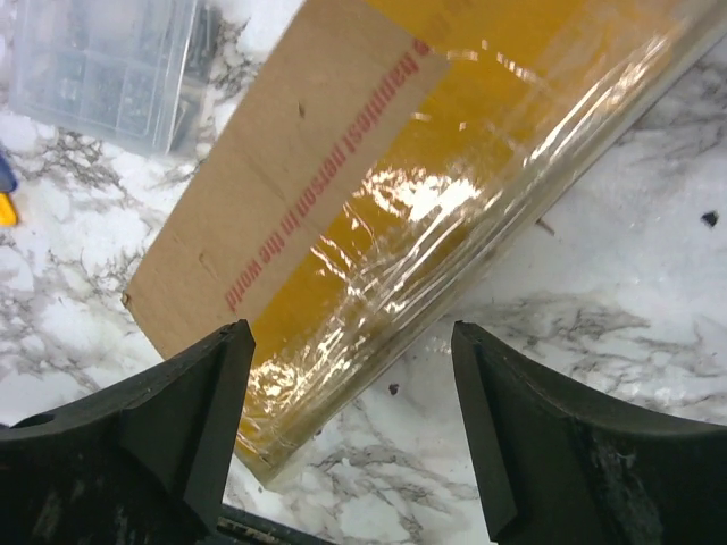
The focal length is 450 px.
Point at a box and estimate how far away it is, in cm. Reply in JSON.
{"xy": [404, 133], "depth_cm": 16.5}
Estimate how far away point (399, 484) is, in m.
0.334
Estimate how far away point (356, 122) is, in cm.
17.2
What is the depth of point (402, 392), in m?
0.327
